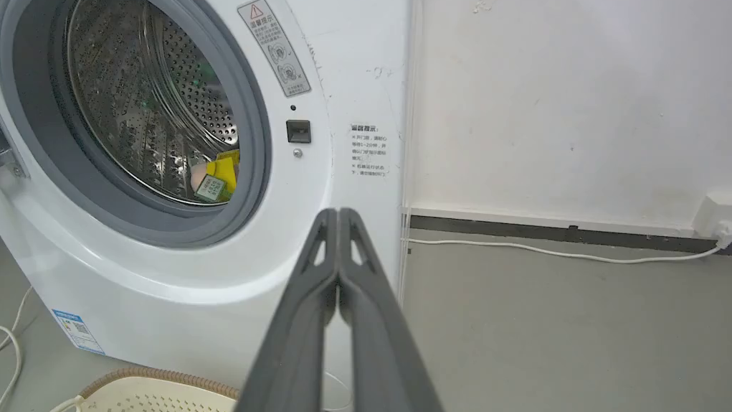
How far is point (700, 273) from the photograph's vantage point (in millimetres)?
814

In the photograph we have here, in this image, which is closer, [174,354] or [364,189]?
[364,189]

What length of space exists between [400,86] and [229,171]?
39.0 cm

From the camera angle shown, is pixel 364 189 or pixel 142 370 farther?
pixel 142 370

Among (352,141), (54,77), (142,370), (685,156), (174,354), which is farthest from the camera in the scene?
(685,156)

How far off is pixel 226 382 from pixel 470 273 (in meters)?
0.558

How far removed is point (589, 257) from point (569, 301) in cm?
15.6

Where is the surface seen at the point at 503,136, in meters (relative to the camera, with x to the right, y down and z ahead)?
(0.300, -0.153, 0.802)

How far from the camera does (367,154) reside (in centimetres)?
29.8

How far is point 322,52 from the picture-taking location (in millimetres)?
260

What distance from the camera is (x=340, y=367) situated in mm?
464

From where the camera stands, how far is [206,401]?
457mm

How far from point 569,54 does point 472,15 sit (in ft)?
0.659

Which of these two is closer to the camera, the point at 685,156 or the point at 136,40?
the point at 136,40

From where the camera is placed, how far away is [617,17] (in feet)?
2.136

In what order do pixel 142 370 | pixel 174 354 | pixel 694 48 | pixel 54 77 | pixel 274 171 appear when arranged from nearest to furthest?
pixel 274 171 → pixel 54 77 → pixel 142 370 → pixel 174 354 → pixel 694 48

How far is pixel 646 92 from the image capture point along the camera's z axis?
71.0 cm

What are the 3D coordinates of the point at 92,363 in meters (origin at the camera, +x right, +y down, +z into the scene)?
(-0.531, 0.308, 0.623)

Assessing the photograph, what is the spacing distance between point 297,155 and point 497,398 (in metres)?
0.531

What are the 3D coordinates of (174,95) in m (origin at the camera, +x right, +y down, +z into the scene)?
(-0.285, -0.166, 0.491)

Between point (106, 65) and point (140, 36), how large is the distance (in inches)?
2.37

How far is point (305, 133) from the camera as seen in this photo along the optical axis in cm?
31.8

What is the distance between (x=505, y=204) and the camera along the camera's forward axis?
0.887m
